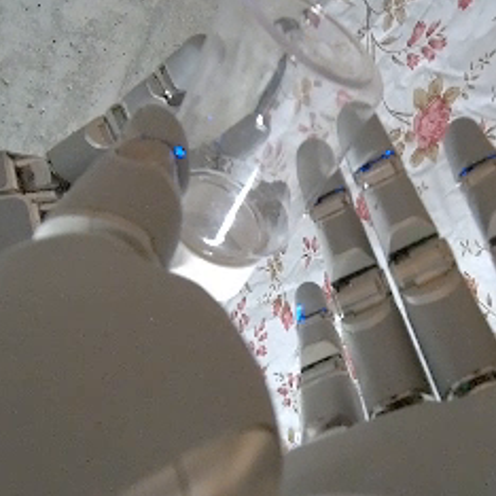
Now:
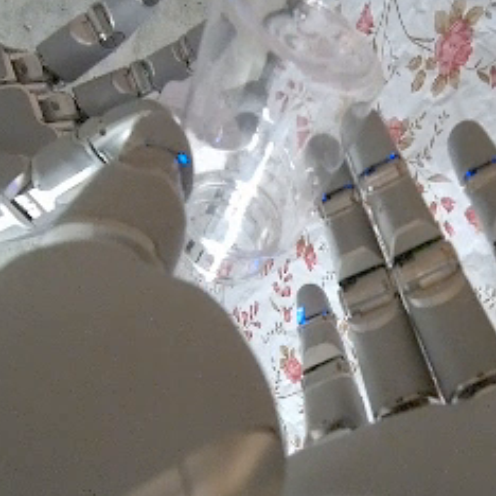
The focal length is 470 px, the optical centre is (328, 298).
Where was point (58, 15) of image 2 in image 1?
[38, 72]
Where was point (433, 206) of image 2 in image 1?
hidden
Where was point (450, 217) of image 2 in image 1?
hidden
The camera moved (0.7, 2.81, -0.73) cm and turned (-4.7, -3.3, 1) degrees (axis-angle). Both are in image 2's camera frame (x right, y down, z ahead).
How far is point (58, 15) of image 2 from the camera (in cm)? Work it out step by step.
Match in image 1: (38, 72)
Lens distortion: small, but non-square pixels can throw off triangulation
Estimated depth: about 67.2 cm
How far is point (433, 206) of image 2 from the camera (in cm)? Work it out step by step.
Match in image 1: hidden, so can't triangulate
Estimated depth: about 60.5 cm
